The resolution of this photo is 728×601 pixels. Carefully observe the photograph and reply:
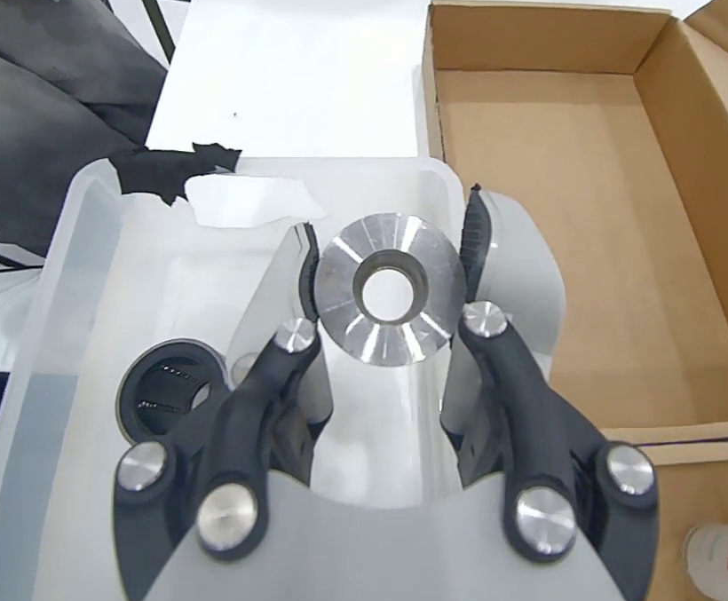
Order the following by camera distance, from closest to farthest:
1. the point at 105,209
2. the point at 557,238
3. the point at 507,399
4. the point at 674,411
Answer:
the point at 507,399 < the point at 105,209 < the point at 674,411 < the point at 557,238

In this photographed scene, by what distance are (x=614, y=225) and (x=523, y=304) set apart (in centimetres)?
26.0

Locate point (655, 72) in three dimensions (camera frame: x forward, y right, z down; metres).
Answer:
(0.317, 0.256, -0.197)

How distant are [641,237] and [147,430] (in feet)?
1.097

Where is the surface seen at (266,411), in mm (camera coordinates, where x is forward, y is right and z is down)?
(81, -17, 19)

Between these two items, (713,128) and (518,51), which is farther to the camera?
(518,51)

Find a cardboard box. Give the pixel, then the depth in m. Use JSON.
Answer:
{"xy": [563, 192], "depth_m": 0.312}

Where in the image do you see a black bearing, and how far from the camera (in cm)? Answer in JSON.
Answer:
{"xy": [162, 386], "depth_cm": 21.9}

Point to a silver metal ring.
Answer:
[420, 254]

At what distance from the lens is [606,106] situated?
336mm

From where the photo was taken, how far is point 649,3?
0.378 meters

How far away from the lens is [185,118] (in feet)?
1.148

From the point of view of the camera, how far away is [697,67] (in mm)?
274

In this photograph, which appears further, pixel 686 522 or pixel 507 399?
pixel 686 522

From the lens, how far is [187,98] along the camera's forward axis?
1.169 ft

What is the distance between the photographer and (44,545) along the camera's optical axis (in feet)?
0.840

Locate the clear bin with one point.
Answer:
(29, 343)

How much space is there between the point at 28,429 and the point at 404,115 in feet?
1.021

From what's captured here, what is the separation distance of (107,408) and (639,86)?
48.7cm

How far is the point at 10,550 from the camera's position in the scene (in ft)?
0.616

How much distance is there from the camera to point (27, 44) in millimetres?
466
